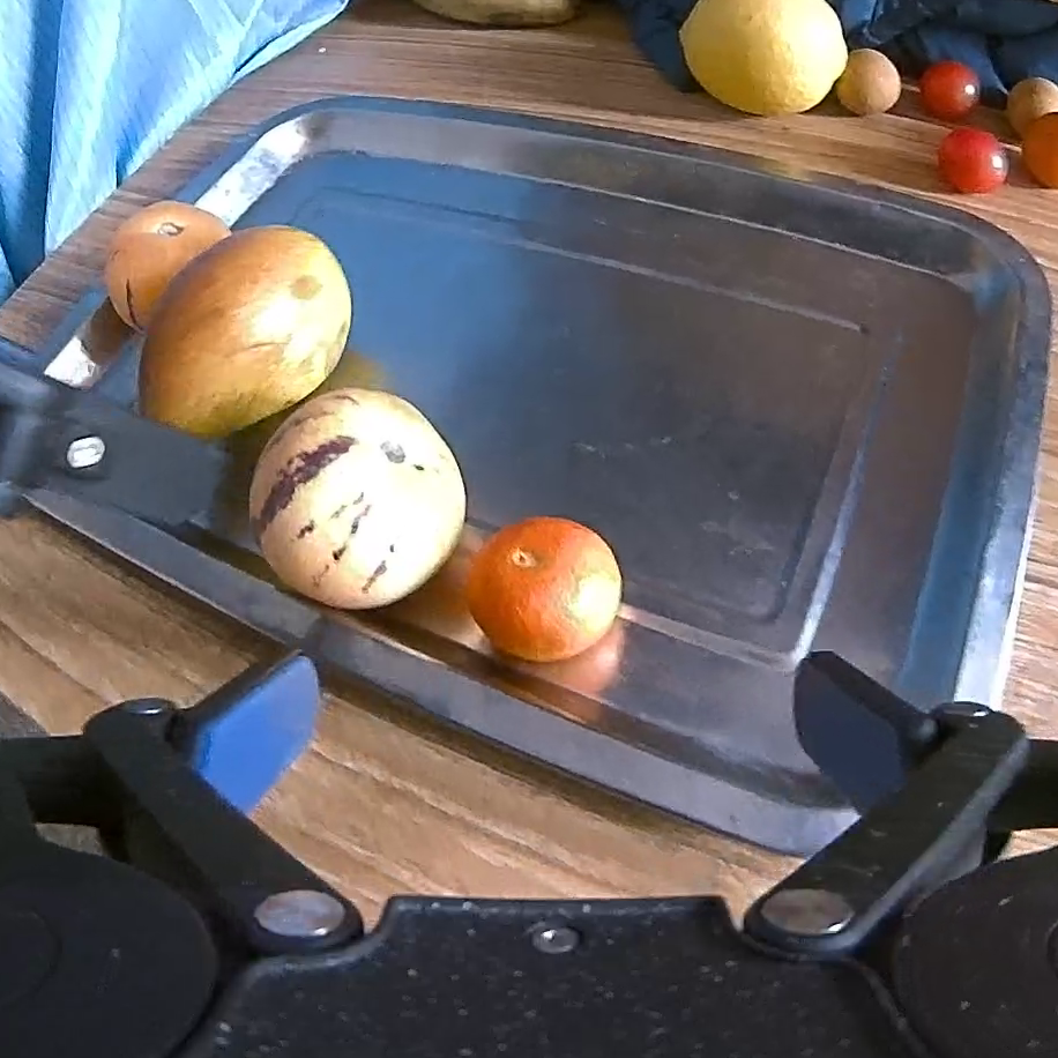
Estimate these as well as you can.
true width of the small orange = 1.3 inches
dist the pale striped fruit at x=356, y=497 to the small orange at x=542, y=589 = 1.7 inches
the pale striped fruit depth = 7.0 inches
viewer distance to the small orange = 7.0 inches
